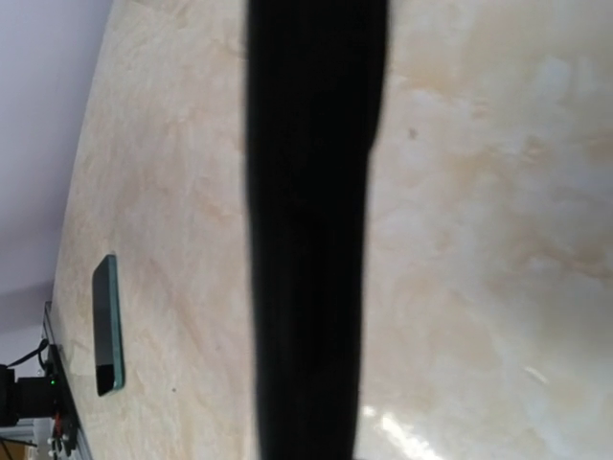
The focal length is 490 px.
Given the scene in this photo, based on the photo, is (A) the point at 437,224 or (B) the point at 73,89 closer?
(A) the point at 437,224

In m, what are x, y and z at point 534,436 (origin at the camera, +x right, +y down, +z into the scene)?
(0.078, 0.069, 0.148)

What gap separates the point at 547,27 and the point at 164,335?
34.6 centimetres

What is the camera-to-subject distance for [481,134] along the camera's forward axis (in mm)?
178

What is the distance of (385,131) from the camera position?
0.714ft

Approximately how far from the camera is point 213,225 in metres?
0.337

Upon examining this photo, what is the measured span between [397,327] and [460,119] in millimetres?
89

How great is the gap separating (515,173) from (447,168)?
30 millimetres

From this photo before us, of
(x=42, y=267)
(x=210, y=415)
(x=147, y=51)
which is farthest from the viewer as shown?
(x=42, y=267)

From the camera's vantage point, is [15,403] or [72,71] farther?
[72,71]

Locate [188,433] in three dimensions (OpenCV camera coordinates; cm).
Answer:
(-8.5, 15.1, 34.2)

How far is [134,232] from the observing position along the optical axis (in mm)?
467

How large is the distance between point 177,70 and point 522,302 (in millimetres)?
367

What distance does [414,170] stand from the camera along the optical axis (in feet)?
0.664

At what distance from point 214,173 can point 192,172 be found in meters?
0.037

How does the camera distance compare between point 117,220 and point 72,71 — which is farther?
point 72,71

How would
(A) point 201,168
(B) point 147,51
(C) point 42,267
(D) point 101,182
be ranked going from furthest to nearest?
(C) point 42,267
(D) point 101,182
(B) point 147,51
(A) point 201,168

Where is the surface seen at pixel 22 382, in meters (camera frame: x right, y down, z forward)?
(-0.411, 0.224, 0.643)

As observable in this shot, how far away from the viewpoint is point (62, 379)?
26.46 inches

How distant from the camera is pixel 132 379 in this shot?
0.442 m

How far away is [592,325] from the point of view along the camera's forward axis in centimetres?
13.8

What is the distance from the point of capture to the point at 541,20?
6.29 inches

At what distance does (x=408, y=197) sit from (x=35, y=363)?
0.892 m
